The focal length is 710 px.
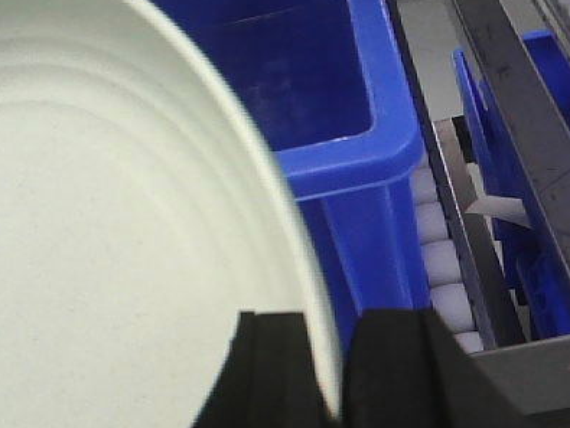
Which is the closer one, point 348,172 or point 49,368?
point 49,368

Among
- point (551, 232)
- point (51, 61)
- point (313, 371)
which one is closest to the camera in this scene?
point (313, 371)

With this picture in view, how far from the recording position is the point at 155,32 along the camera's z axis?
0.133 metres

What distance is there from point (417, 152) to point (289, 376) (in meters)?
0.190

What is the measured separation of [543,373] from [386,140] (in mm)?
179

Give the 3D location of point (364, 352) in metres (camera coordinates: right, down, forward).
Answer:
(0.011, 0.020, 0.103)

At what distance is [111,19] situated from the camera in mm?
144

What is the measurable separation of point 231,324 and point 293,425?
0.072 m

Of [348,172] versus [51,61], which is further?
[348,172]

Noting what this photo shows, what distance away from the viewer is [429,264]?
0.443m

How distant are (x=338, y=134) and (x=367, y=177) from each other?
11.57 inches

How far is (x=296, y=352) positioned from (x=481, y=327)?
363 millimetres

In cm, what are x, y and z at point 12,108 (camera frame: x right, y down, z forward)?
(-6.7, -2.6, 18.1)

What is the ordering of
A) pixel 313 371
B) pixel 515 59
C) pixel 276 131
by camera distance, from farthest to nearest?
pixel 276 131 → pixel 515 59 → pixel 313 371

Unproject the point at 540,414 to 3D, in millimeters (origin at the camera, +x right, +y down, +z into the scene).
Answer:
(141, 110, 392)

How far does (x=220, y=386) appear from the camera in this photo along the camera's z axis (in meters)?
0.096

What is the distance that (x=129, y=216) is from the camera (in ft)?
0.559

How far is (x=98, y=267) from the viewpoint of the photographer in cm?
17.6

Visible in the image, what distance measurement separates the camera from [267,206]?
134mm

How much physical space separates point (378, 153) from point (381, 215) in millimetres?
39

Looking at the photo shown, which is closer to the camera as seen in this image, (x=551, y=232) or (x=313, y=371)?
(x=313, y=371)

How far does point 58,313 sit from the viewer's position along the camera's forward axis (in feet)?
0.598

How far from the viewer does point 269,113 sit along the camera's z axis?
0.603 meters
